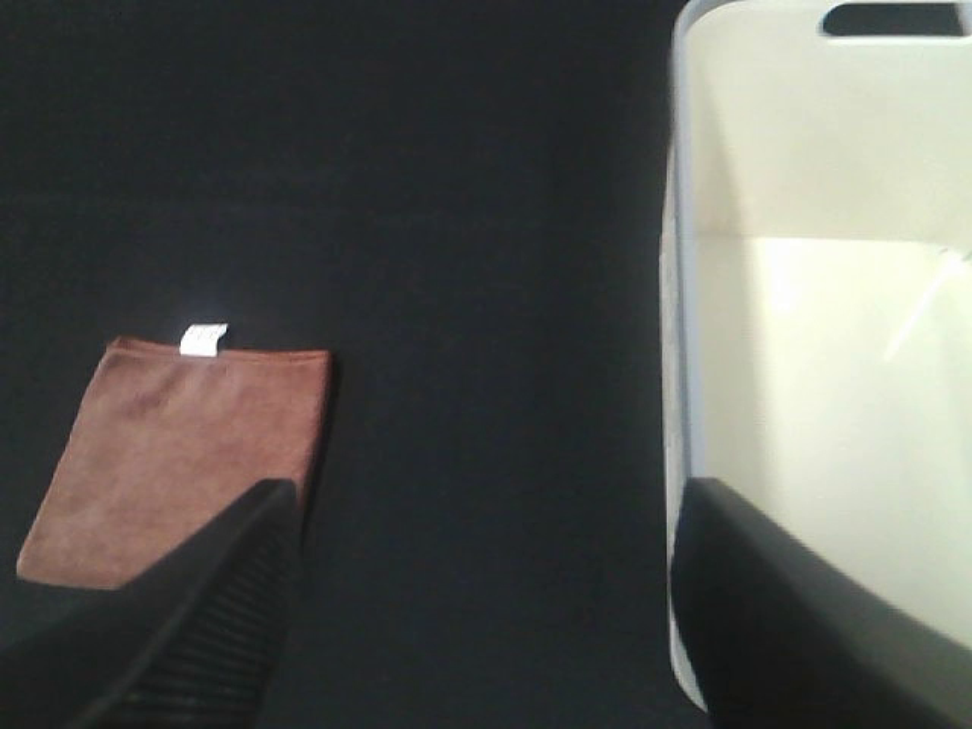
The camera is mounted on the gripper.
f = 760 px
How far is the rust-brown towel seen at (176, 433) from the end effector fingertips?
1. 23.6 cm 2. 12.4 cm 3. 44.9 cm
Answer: 3.
